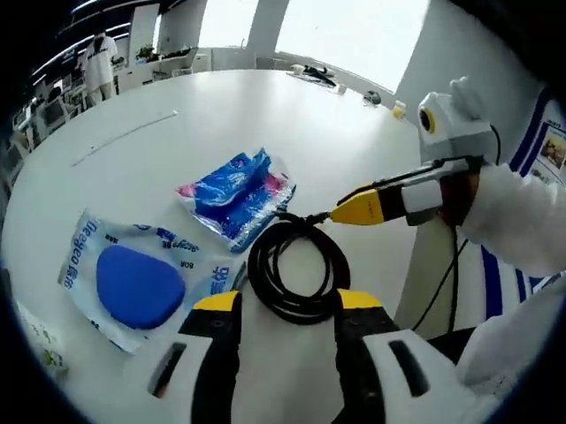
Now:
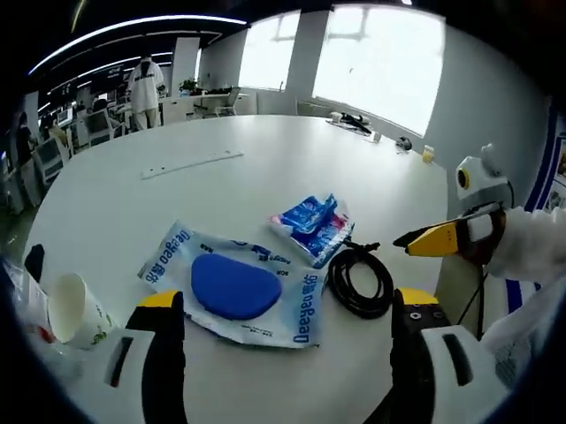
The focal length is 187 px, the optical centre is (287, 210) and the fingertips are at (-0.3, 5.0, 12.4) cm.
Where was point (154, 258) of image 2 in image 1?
[67, 259]
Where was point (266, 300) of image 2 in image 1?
[167, 304]
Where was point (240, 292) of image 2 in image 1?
[140, 294]
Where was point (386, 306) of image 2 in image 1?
[330, 309]
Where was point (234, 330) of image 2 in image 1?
[136, 343]
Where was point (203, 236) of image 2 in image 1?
[109, 224]
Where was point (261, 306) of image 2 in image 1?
[162, 311]
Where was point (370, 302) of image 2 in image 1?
[308, 302]
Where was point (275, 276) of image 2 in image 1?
[177, 271]
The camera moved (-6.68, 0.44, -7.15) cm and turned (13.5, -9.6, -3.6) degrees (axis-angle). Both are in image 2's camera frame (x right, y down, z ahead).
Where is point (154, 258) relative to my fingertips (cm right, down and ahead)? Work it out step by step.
Match in image 1: (67, 259)
Lens distortion: too large to triangulate
Estimated depth ≈ 18.0 cm
Right of the camera ≈ -16.4 cm
Down from the camera ≈ 6.0 cm
Offset = (right, down, depth) − fingertips = (-16.4, 6.0, 18.0) − (-0.3, 5.0, 12.4) = (-16.1, 1.0, 5.6) cm
Between the fingers? no
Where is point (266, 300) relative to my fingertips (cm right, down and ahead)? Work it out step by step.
Match in image 1: (167, 304)
Lens distortion: too large to triangulate
Estimated depth ≈ 18.5 cm
Right of the camera ≈ -2.3 cm
Down from the camera ≈ 9.9 cm
Offset = (right, down, depth) − fingertips = (-2.3, 9.9, 18.5) − (-0.3, 5.0, 12.4) = (-2.0, 4.9, 6.1) cm
Between the fingers? no
